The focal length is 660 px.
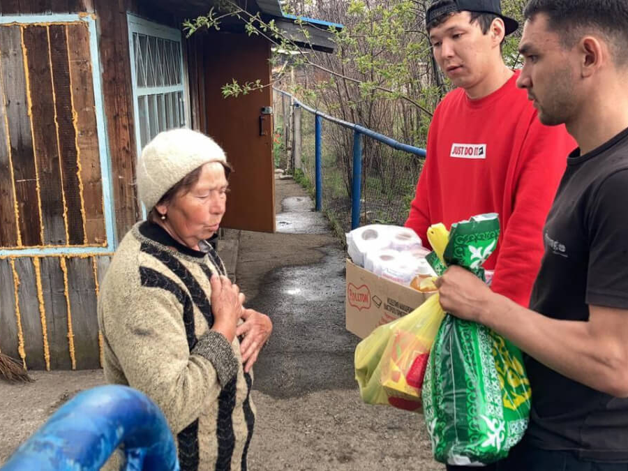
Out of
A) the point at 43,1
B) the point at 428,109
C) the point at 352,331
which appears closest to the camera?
the point at 352,331

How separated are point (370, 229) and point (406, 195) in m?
3.82

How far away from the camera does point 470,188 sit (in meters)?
2.30

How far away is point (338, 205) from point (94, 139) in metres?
4.97

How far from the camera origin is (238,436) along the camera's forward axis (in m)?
1.99

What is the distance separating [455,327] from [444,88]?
182 inches

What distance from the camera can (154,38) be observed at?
5.18 metres

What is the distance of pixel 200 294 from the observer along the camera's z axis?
1.84m

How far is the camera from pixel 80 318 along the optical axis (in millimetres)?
4314

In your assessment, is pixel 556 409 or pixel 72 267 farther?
pixel 72 267

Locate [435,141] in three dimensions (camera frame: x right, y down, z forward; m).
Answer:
(0.47, -0.37, 2.58)

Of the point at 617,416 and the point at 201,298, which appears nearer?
the point at 617,416

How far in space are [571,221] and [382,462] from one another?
2.33m

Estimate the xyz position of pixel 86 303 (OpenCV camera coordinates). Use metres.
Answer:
(-1.48, 0.44, 4.29)

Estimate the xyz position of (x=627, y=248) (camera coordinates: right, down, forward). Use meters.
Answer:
(0.57, 0.02, 1.19)

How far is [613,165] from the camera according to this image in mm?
1295

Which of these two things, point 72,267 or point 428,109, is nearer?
point 72,267

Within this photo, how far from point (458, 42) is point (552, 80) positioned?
1008 millimetres

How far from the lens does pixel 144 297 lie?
1665 mm

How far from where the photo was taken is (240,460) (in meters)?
2.02

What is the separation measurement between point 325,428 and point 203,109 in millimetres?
4775

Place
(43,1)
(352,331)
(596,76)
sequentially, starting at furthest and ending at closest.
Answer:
1. (43,1)
2. (352,331)
3. (596,76)

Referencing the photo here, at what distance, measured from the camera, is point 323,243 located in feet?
26.3
